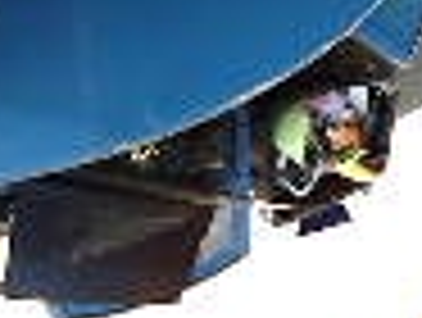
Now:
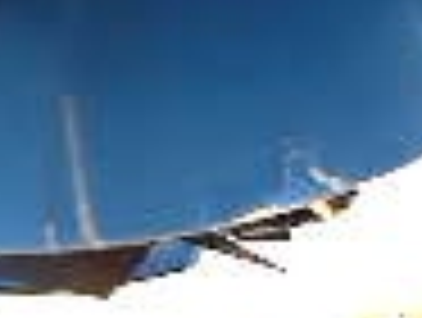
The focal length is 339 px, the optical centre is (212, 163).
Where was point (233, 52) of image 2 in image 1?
[120, 21]
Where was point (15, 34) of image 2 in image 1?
[20, 44]
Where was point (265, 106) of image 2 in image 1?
[154, 44]
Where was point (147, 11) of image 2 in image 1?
[71, 17]
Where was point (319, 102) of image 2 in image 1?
[190, 31]
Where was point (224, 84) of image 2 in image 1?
[123, 38]
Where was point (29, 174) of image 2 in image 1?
[43, 112]
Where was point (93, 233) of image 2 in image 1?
[89, 146]
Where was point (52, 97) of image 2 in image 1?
[43, 68]
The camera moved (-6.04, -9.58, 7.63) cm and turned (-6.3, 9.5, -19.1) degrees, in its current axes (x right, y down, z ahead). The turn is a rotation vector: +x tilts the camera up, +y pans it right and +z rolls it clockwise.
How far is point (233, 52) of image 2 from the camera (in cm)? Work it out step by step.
In image 1: (120, 21)
Lens distortion: too large to triangulate
Estimated depth ≈ 10.5 cm
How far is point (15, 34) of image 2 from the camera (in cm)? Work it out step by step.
In image 1: (20, 44)
Lens distortion: too large to triangulate
Estimated depth ≈ 7.5 cm
